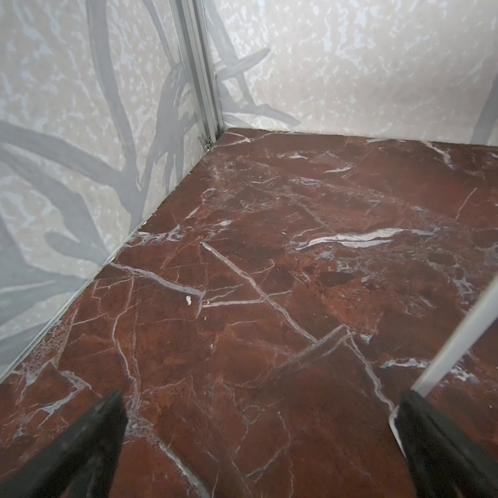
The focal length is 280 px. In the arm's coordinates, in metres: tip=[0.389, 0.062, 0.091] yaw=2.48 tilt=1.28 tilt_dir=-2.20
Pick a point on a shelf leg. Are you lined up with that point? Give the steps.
Shelf leg: pixel (489, 301)
Going straight down, the gripper lands at: (272, 468)
Gap right in the image ≈ 0.067 m
Gap up in the image ≈ 0.012 m
Image right, in the arm's axes = (cos(yaw), sin(yaw)) = (cos(2.48), sin(2.48)) = (-0.789, 0.614)
Image up, in the arm's axes = (-sin(yaw), cos(yaw)) = (-0.614, -0.789)
Move = gap right × image right + gap up × image up = 0.067 × (-0.789, 0.614) + 0.012 × (-0.614, -0.789) = (-0.060, 0.032) m
Goal = tip + move = (0.389, 0.062) + (-0.060, 0.032) = (0.329, 0.094) m
Length of the move = √((-0.060)² + 0.032²) = 0.068 m
Lined up (within 0.02 m)? 0.068 ≥ 0.02, so no
